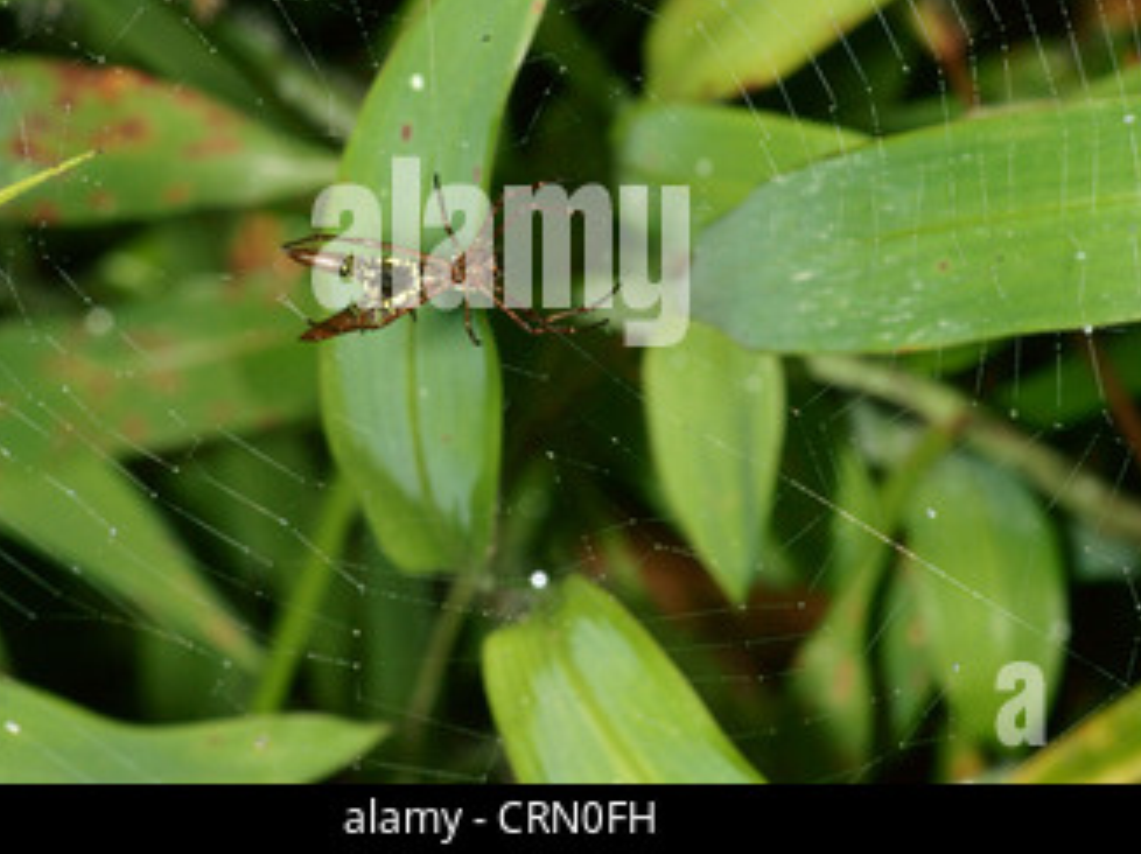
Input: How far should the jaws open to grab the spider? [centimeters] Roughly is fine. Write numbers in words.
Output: One centimetre.
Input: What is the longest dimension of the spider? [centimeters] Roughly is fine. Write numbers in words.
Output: Two centimetres.
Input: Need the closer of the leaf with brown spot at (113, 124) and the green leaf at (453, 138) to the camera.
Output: The green leaf.
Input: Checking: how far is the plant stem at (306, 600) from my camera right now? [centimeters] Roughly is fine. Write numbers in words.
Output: Sixteen centimetres.
